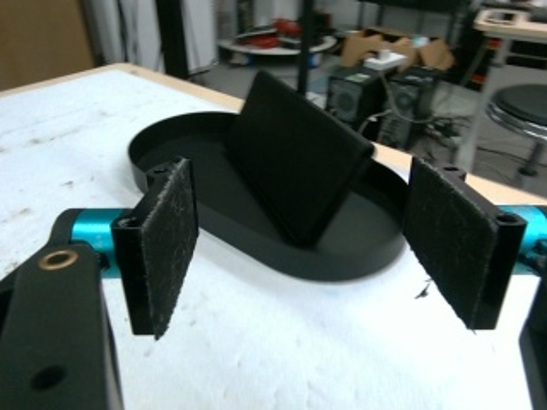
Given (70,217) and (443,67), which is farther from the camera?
(443,67)

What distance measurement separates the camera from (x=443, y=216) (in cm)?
9.5

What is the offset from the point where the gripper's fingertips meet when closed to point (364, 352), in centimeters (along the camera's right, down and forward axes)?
(4.8, 8.5, 11.8)

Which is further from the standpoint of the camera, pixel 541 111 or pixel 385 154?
pixel 541 111

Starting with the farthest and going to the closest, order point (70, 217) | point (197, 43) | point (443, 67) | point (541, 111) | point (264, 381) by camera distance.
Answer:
1. point (197, 43)
2. point (443, 67)
3. point (541, 111)
4. point (264, 381)
5. point (70, 217)

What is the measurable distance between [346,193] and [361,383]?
5.12 inches

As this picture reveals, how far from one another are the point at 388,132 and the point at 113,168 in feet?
4.956

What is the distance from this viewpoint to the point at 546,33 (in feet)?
3.473

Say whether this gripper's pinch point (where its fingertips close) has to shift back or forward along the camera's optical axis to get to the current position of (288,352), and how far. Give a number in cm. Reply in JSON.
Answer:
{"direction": "forward", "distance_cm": 11.6}

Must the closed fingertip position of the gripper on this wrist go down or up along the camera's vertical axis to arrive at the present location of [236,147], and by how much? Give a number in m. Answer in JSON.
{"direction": "up", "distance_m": 0.069}

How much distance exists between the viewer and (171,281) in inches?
3.42

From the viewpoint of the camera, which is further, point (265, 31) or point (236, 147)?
point (265, 31)

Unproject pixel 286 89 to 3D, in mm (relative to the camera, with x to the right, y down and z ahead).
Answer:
(12, -108, 347)

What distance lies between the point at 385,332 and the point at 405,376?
0.101 ft

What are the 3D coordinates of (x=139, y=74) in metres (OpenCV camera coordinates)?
(-0.253, -0.247, 0.697)

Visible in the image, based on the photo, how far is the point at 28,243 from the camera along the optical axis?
0.989 feet

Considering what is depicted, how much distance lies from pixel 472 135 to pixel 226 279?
1684mm

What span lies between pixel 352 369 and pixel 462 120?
207.8 centimetres

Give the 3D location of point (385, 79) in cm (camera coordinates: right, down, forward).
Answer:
(49.1, -55.2, 162.9)

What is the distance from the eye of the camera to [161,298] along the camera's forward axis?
8.1 centimetres

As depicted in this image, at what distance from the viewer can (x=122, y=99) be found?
0.557 m

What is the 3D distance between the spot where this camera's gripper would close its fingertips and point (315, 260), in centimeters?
15.5

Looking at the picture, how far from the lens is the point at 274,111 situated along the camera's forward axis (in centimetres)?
35.5

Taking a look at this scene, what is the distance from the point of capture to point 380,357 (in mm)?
228

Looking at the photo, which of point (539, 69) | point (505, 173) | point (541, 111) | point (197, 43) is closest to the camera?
point (541, 111)

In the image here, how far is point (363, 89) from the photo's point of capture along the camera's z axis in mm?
1530

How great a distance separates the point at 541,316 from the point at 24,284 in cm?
9.5
